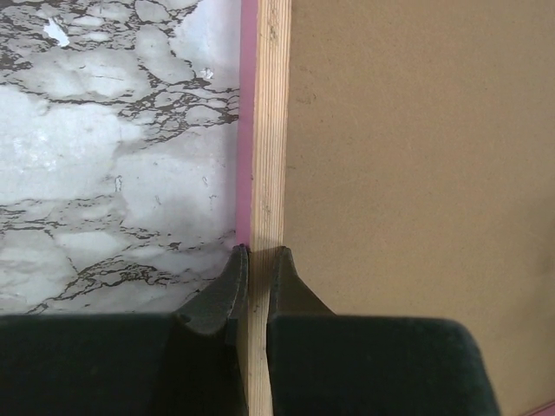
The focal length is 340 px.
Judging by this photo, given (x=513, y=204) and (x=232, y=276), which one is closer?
(x=232, y=276)

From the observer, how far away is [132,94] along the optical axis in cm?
13.4

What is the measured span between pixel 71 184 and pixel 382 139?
0.467ft

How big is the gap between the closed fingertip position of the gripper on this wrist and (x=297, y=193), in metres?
0.033

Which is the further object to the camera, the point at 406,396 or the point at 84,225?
the point at 84,225

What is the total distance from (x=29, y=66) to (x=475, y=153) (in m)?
0.221

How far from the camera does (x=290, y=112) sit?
0.500 feet

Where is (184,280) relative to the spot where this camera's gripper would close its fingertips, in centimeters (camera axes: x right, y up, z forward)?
(-3.6, -1.2, 0.2)

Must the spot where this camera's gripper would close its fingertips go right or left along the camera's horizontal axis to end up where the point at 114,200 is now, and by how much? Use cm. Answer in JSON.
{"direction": "left", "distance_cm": 6.0}

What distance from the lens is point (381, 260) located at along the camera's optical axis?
18.3 cm

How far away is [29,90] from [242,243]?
0.319ft

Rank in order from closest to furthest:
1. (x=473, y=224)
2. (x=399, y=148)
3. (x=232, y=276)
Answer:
(x=232, y=276) → (x=399, y=148) → (x=473, y=224)

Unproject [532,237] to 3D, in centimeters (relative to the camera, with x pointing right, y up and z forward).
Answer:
(17.5, -1.7, 23.4)

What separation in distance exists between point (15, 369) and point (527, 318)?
0.305 metres

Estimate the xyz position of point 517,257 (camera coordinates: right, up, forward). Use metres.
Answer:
(0.162, -0.031, 0.231)

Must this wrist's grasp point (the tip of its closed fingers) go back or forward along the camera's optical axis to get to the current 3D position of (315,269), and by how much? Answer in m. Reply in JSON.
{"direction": "forward", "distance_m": 0.021}

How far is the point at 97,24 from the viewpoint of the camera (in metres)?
0.127

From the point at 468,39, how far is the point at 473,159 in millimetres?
67

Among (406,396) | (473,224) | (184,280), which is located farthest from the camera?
(473,224)

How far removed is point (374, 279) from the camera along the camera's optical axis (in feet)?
0.603

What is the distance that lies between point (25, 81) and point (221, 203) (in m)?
0.084

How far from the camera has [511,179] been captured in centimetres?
21.5

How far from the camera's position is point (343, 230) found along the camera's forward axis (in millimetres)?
172

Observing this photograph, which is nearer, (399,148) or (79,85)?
(79,85)

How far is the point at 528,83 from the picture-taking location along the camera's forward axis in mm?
209

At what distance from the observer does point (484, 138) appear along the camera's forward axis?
20.1 centimetres

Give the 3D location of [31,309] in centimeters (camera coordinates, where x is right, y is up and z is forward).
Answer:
(-9.4, -3.7, 12.7)
